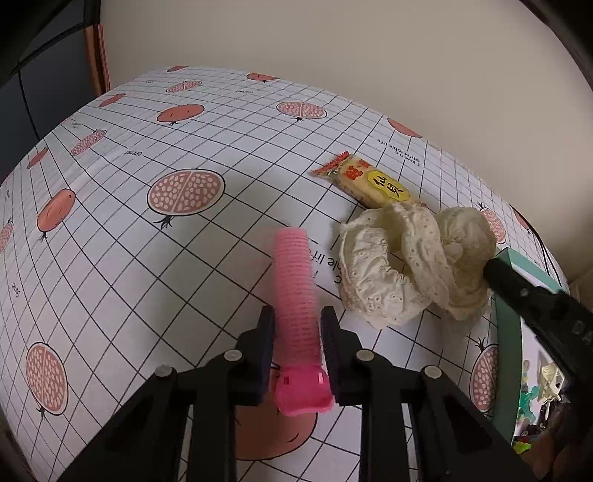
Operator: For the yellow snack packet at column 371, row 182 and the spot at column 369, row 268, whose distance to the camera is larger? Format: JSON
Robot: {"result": "yellow snack packet at column 371, row 182"}
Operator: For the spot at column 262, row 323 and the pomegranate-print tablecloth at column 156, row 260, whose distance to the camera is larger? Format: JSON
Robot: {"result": "pomegranate-print tablecloth at column 156, row 260"}
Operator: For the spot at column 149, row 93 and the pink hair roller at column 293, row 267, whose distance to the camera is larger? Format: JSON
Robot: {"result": "spot at column 149, row 93"}
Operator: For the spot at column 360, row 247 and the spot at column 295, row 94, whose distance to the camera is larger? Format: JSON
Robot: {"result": "spot at column 295, row 94"}
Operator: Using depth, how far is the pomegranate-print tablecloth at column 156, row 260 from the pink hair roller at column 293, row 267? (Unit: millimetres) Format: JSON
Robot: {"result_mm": 98}
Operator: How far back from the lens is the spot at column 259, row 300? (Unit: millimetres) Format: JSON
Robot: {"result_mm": 138}
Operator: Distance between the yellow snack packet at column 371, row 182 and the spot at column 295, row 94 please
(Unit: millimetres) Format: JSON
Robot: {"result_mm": 257}
